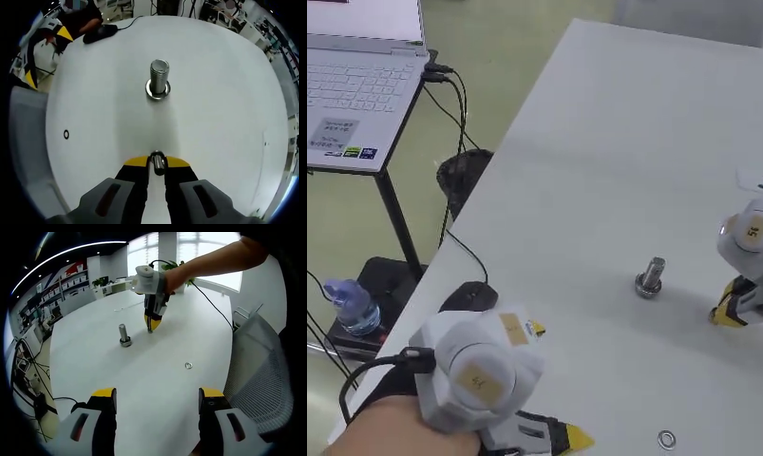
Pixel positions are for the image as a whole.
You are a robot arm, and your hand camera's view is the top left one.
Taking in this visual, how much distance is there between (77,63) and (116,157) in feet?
0.764

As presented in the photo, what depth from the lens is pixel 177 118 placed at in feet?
0.474

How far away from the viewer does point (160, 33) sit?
0.185 metres

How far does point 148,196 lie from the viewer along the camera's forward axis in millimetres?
119

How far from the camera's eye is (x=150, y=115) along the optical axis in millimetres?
145

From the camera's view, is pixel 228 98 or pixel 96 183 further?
pixel 228 98

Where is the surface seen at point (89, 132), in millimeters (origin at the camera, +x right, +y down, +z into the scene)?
(-106, 31, 139)

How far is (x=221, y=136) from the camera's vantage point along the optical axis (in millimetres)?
138

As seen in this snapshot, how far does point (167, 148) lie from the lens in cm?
13.6

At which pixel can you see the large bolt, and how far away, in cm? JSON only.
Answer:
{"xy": [158, 79], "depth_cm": 9.9}

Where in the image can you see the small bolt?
[158, 163]

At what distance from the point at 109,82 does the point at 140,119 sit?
0.287 feet

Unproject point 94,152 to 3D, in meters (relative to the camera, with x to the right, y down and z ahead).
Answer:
(-0.095, 0.062, 0.133)

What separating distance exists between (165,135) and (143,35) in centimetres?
22.9

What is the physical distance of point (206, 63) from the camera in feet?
0.551

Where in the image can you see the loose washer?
(67, 134)

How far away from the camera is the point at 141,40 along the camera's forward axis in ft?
0.585

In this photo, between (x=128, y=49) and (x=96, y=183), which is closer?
(x=96, y=183)

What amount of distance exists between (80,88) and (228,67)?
0.335 m
